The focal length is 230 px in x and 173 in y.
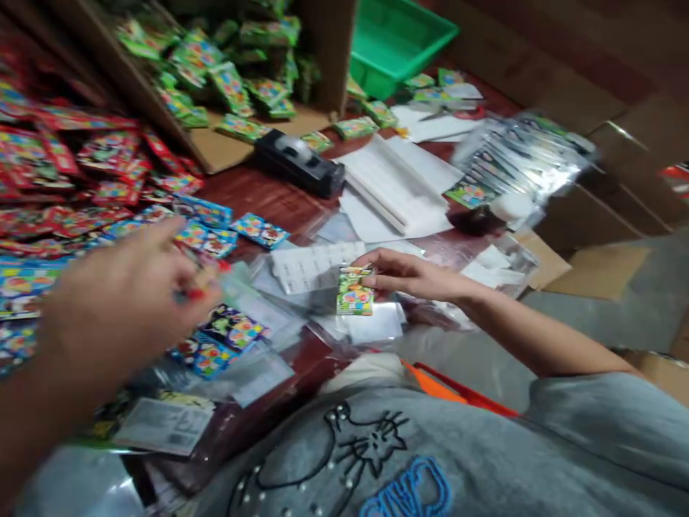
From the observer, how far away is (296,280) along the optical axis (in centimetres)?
34.8

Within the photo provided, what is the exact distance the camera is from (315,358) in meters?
0.34

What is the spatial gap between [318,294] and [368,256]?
0.406ft

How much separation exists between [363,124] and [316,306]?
1.582 feet

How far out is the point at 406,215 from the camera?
1.483 feet

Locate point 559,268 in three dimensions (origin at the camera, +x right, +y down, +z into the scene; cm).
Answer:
(98.4, 6.1, 101.8)

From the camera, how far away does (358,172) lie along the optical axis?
0.47 metres

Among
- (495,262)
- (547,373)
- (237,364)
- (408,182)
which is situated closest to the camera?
(547,373)

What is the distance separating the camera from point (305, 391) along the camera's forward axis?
32.7 cm

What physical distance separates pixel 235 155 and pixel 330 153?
0.17 m

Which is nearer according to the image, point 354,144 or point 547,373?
point 547,373

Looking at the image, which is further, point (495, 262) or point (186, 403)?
point (495, 262)

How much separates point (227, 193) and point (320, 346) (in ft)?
1.23

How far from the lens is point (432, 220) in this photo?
44.5 centimetres

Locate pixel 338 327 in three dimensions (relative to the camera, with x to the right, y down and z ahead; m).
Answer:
(-0.009, 0.138, 0.349)

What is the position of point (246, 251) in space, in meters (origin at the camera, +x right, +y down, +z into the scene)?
(-0.154, -0.015, 0.373)

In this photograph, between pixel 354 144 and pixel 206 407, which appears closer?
pixel 206 407

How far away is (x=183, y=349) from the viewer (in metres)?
0.29

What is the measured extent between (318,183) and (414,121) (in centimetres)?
35.0

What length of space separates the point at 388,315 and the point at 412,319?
0.68 m

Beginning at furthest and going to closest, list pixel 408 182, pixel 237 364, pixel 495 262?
pixel 495 262
pixel 408 182
pixel 237 364

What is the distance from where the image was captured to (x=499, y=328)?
268 mm

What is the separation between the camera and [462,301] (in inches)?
10.66
